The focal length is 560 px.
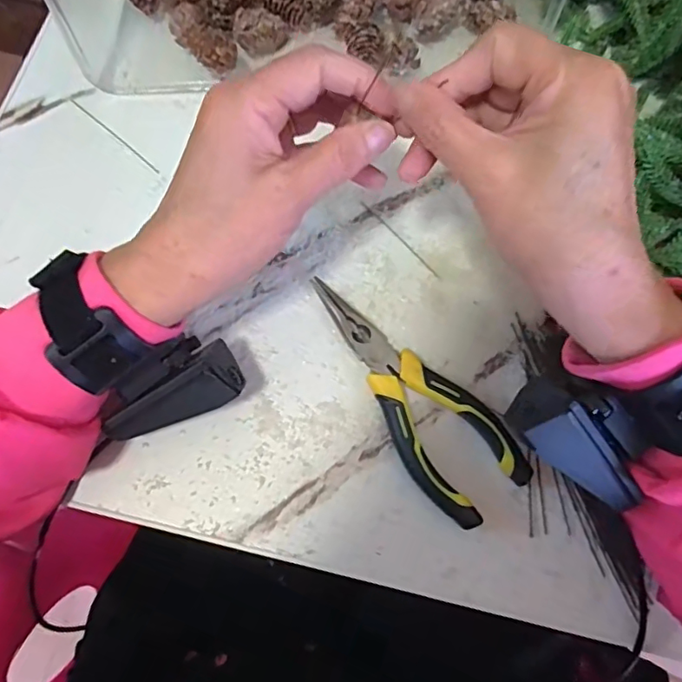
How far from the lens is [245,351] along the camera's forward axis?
324 mm

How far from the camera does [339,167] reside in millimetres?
238

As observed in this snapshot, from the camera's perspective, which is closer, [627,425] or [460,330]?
[627,425]

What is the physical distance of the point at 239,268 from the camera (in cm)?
24.1

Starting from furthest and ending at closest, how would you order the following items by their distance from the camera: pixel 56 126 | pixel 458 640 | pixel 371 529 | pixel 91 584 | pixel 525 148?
pixel 91 584 → pixel 458 640 → pixel 56 126 → pixel 371 529 → pixel 525 148

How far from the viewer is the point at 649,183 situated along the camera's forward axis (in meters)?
0.299

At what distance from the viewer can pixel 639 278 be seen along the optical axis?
20.7 centimetres

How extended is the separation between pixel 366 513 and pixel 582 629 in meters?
0.127

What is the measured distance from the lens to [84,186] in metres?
0.396

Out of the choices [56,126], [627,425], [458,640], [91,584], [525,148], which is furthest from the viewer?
[91,584]

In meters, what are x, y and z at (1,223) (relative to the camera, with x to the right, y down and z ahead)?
(-0.220, -0.076, 0.367)

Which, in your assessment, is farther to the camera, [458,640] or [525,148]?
[458,640]

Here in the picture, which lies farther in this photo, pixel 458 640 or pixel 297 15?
pixel 458 640

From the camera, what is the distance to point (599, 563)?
294mm

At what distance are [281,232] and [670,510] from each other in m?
0.217

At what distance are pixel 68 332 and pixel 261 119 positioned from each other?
0.119m

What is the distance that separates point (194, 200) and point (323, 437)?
0.484ft

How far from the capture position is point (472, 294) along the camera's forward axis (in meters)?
0.337

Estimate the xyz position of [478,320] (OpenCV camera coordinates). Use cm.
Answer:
(8.3, -1.2, 33.3)

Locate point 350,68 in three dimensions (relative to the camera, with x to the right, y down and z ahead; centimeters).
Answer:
(0.4, -11.3, 23.2)

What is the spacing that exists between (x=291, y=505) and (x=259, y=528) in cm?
2.0

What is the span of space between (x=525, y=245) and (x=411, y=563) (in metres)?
0.179

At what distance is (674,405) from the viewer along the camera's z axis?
0.691 ft
